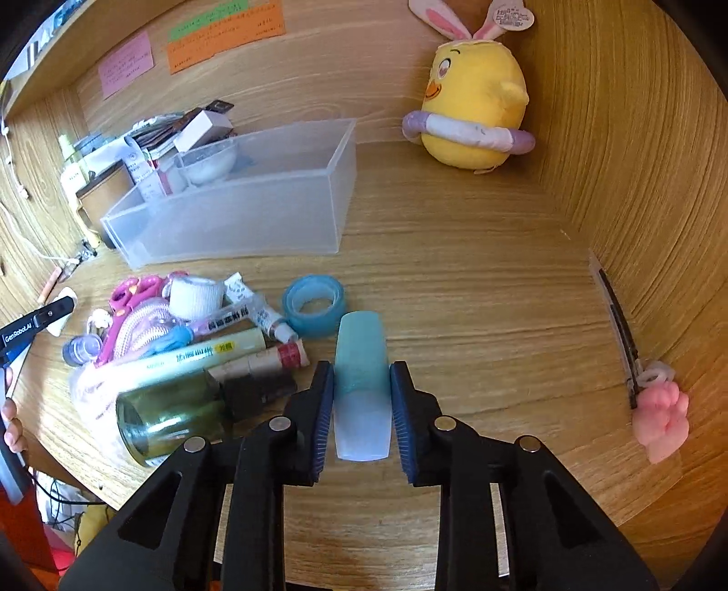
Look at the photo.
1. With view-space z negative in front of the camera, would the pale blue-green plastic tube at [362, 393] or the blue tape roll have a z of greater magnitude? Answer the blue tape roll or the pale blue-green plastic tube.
the blue tape roll
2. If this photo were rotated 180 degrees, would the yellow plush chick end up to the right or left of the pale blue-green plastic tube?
left
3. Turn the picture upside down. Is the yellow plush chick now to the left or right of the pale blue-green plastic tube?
left
